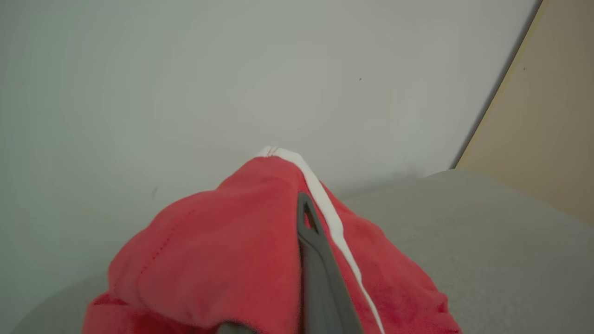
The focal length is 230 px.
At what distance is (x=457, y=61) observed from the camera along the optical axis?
1.723 feet

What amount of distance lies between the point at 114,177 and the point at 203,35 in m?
0.206

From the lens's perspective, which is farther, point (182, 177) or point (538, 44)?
point (538, 44)

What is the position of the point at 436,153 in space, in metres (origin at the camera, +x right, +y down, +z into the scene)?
(0.466, -0.103, 0.728)

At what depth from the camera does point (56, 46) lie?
0.197 m

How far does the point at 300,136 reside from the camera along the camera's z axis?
401 mm

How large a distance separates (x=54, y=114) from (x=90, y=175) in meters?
0.075

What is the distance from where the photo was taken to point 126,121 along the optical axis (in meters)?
0.258

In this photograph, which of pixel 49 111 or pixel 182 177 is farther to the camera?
pixel 182 177

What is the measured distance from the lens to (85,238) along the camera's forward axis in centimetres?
30.0

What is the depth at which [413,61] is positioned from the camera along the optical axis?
448mm

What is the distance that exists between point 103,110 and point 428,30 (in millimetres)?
549

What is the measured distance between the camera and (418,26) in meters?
0.406

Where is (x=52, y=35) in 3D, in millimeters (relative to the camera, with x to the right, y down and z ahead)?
(-221, -136, 191)

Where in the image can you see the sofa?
(487,222)

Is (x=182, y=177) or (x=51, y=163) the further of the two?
(x=182, y=177)

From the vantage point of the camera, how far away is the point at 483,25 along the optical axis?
506 millimetres

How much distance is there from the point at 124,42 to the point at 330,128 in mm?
319
